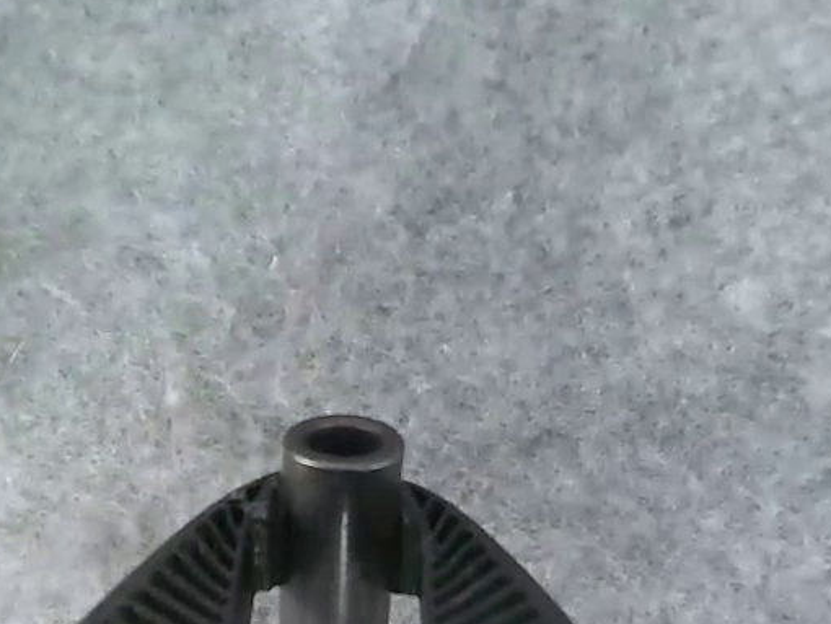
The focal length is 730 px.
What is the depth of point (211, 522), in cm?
11.5
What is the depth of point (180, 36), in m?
0.164
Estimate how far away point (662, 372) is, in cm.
15.7
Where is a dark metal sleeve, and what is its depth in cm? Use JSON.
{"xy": [341, 470], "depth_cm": 11.2}
